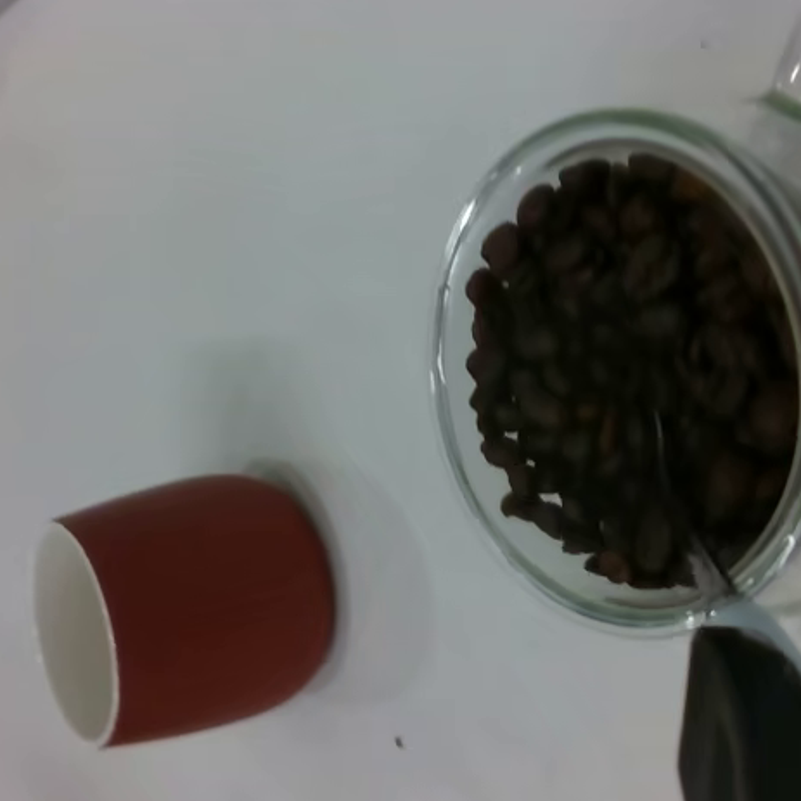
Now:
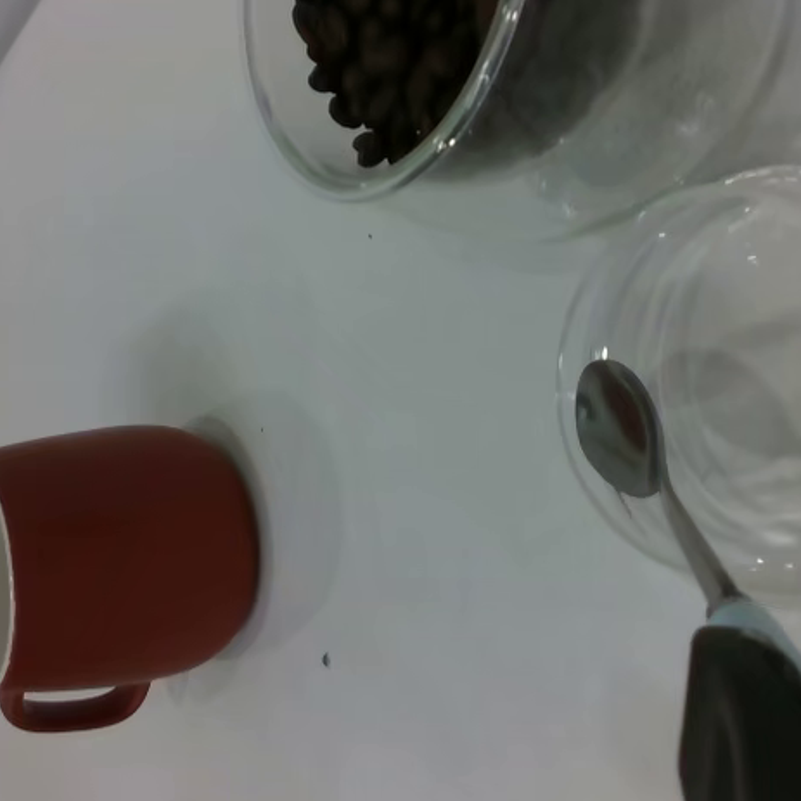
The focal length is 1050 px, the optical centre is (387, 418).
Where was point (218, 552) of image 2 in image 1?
[297, 622]
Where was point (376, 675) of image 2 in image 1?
[450, 774]
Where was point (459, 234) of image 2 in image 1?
hidden
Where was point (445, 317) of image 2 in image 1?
hidden
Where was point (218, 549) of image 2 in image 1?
[297, 619]
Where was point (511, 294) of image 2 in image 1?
hidden
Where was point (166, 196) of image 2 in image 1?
[247, 217]
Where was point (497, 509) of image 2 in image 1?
[598, 696]
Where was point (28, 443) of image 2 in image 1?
[112, 505]
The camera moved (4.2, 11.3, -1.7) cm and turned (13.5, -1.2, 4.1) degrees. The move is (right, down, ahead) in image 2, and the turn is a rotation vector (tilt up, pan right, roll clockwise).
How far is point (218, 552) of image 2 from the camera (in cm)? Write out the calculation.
Match in image 1: (297, 622)
Lens distortion: small
Corrected for the turn = (297, 622) rotated by (-13.5, 1.2, -4.1) degrees = (338, 901)
Disparity in y = 901 − 552 = 349 px
Pixels from centre = 901 − 418 = 483 px
Depth = (focal length × move down − pixels from centre × move ahead) / disparity = (1050 × 11.3 − 483 × (-1.7)) / 349 = (11865 − (-821.1)) / 349 = 12686.1 / 349 = 36.3 cm
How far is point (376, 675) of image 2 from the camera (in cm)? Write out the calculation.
Match in image 1: (450, 774)
Lens distortion: small
Corrected for the turn = (450, 774) rotated by (-13.5, 1.2, -4.1) degrees = (519, 1073)
Disparity in y = 1073 − 675 = 398 px
Pixels from centre = 1073 − 418 = 655 px
Depth = (focal length × move down − pixels from centre × move ahead) / disparity = (1050 × 11.3 − 655 × (-1.7)) / 398 = (11865 − (-1113.5)) / 398 = 12978.5 / 398 = 32.6 cm
